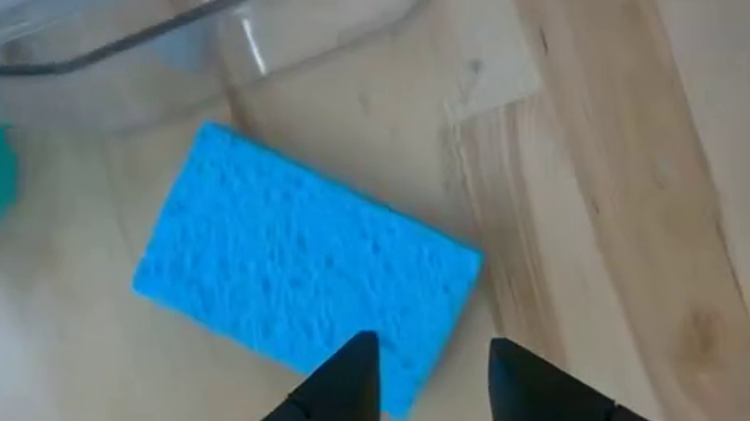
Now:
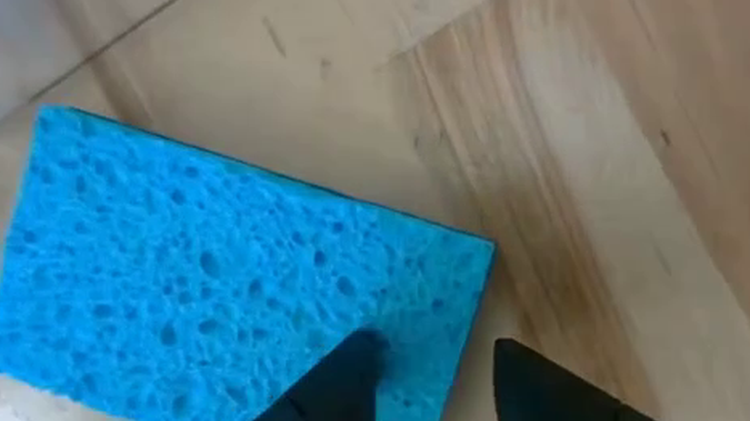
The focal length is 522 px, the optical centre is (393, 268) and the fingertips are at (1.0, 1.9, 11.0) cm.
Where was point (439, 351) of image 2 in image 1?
[442, 318]
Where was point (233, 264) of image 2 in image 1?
[318, 245]
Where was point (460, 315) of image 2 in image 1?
[458, 297]
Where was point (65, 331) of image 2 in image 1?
[195, 273]
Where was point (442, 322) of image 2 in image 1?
[446, 300]
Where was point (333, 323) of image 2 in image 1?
[377, 291]
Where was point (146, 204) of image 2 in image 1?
[265, 198]
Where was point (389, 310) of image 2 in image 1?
[414, 288]
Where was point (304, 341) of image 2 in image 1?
[357, 300]
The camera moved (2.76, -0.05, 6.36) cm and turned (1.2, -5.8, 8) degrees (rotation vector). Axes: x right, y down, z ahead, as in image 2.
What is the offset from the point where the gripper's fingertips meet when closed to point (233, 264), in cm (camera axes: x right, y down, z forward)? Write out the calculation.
Match in image 1: (318, 245)
Lens distortion: small
With the camera's turn undone = (318, 245) rotated by (-1.2, 5.8, -8) degrees = (370, 263)
Disparity in x = 370 - 233 = 137 px
Pixels from centre = 370 - 393 = -23 px
Depth = (focal length · move right - pixels from centre · move ahead) / disparity = (522 · 2.76 - (-23) · 6.36) / 137 = (1440.72 - (-146.28)) / 137 = 1587 / 137 = 11.6 cm
Right of the camera = (x - centre x) · depth / focal length = (233 - 393) · 11.6 / 522 = -3.6 cm
Down from the camera = (y - centre y) · depth / focal length = (264 - 268) · 11.6 / 522 = -0.1 cm
From the fingertips = (right, down, depth) - fingertips = (-3.6, -0.1, 11.6) - (1.0, 1.9, 11.0) = (-4.6, -2.0, 0.6) cm
Between the fingers? maybe
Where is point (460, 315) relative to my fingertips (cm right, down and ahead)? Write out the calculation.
Match in image 1: (458, 297)
Lens distortion: small
With the camera's turn undone = (458, 297) rotated by (-1.2, 5.8, -8) degrees = (517, 295)
Disparity in x = 517 - 460 = 57 px
Pixels from centre = 517 - 393 = 124 px
Depth = (focal length · move right - pixels from centre · move ahead) / disparity = (522 · 2.76 - 124 · 6.36) / 57 = (1440.72 - 788.64) / 57 = 652.08 / 57 = 11.4 cm
Right of the camera = (x - centre x) · depth / focal length = (460 - 393) · 11.4 / 522 = 1.5 cm
Down from the camera = (y - centre y) · depth / focal length = (315 - 268) · 11.4 / 522 = 1.0 cm
From the fingertips = (right, down, depth) - fingertips = (1.5, 1.0, 11.4) - (1.0, 1.9, 11.0) = (0.5, -0.9, 0.4) cm
Between the fingers? maybe
